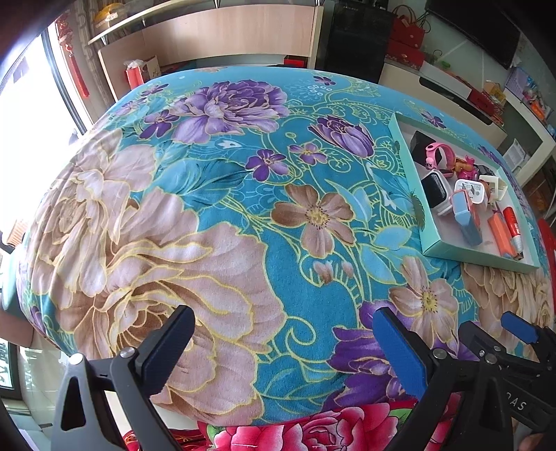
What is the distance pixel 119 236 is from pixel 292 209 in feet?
0.578

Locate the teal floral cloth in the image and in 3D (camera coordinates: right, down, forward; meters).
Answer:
(243,173), at (-0.039, -0.072, 0.206)

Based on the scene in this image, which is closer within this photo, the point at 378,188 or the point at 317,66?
the point at 378,188

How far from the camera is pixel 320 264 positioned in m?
0.166

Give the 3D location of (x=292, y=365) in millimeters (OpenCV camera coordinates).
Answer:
(7, 85, 132)

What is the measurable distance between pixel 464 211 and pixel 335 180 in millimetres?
142

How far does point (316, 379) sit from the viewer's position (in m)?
0.127

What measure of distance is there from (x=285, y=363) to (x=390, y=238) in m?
0.141

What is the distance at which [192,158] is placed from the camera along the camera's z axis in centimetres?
21.4

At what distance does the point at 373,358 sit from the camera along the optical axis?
0.440ft

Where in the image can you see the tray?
(480, 259)

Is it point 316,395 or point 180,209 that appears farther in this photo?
point 180,209

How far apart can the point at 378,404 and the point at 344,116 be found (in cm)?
35.7

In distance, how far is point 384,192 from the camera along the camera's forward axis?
0.207m

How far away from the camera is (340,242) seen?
0.176m

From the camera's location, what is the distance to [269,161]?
21.2cm

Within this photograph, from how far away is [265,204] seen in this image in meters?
0.187

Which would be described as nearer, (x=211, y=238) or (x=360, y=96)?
(x=211, y=238)

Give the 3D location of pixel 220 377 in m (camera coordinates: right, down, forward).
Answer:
(-0.044, 0.095, 0.126)
